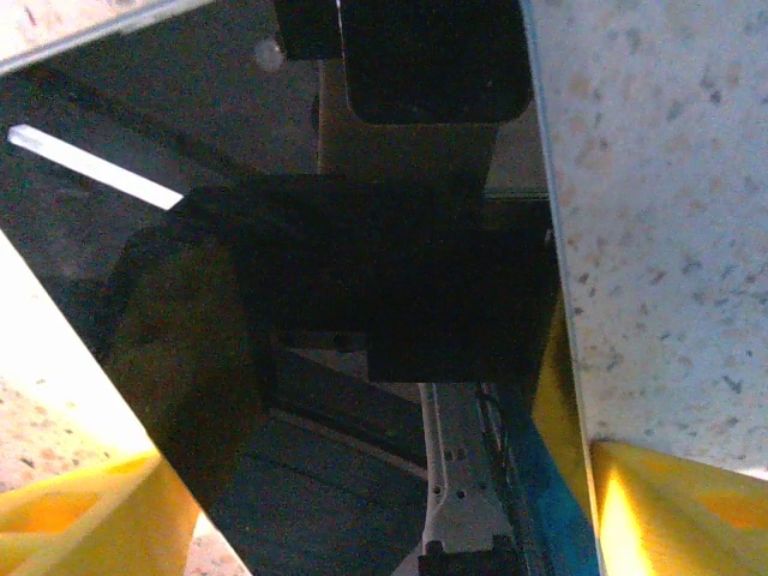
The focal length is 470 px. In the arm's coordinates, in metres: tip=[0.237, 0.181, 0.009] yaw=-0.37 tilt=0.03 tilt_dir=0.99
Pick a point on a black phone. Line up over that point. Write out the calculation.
Black phone: pixel (425, 60)
Where the gripper would land: (392, 467)
Gap right in the picture ≈ 0.005 m
Gap up in the picture ≈ 0.073 m
Picture right, in the arm's axes = (cos(yaw), sin(yaw)) = (cos(-0.37), sin(-0.37)) = (0.932, -0.362)
Picture up, in the arm's axes = (-sin(yaw), cos(yaw)) = (0.362, 0.932)
Move = gap right · picture right + gap up · picture up = 0.005 · (0.932, -0.362) + 0.073 · (0.362, 0.932) = (0.031, 0.066) m
Target = tip + move = (0.237, 0.181) + (0.031, 0.066) = (0.268, 0.247) m
Distance to move = √(0.031² + 0.066²) = 0.073 m
Lined up to begin with (within 0.02 m)? 0.073 ≥ 0.02, so no
